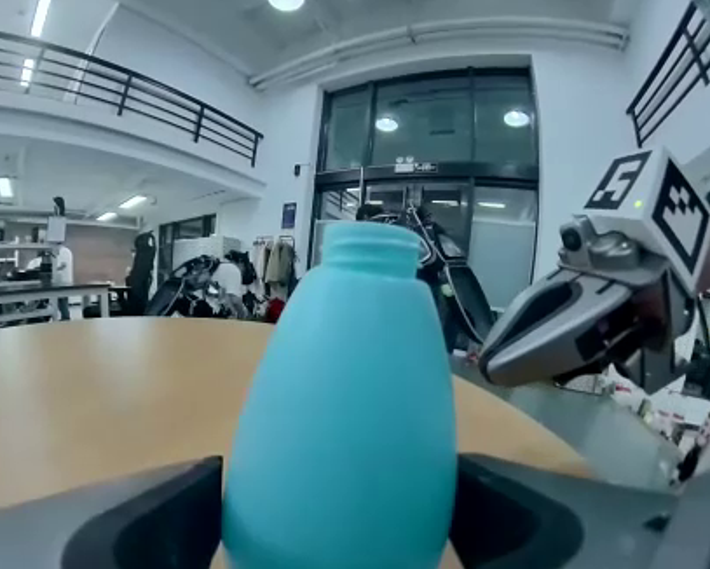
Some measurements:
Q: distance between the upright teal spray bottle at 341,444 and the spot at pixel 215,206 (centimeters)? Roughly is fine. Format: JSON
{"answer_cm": 549}

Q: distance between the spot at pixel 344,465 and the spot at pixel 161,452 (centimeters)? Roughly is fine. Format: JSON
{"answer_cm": 17}

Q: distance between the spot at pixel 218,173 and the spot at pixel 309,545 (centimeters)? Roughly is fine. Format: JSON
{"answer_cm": 458}

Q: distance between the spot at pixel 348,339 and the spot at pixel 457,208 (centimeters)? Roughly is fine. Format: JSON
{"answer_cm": 388}

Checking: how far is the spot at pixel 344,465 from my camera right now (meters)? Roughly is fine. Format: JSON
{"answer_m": 0.06}

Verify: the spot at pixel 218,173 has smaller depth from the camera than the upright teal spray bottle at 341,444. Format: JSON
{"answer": false}

